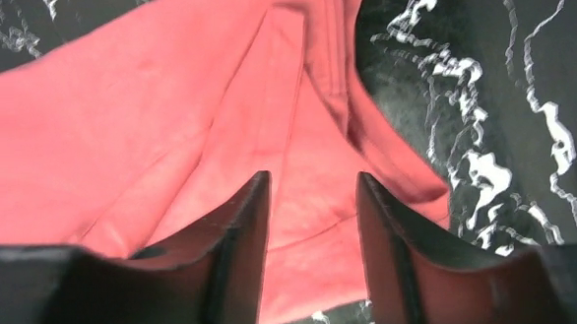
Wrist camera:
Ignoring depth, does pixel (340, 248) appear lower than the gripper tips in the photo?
yep
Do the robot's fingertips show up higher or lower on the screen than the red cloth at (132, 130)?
lower
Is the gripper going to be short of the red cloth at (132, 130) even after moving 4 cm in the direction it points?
yep
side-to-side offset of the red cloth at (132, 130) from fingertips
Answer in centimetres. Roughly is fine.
left by 13 cm
